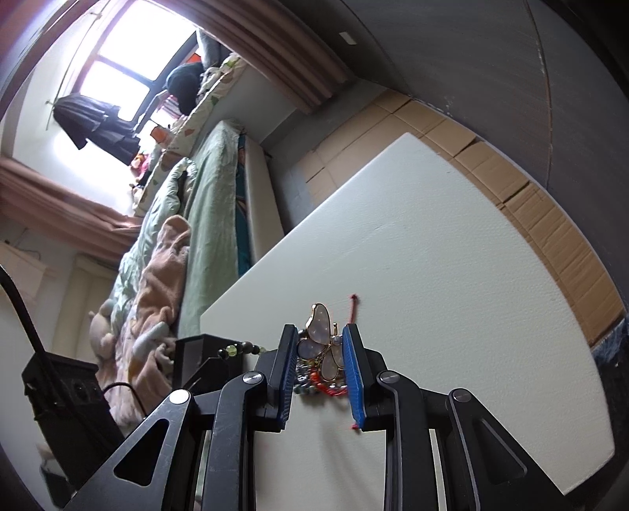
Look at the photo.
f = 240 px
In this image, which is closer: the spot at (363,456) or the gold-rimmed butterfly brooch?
The gold-rimmed butterfly brooch

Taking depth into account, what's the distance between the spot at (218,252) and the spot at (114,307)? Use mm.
1120 mm

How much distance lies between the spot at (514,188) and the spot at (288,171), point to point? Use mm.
1114 mm

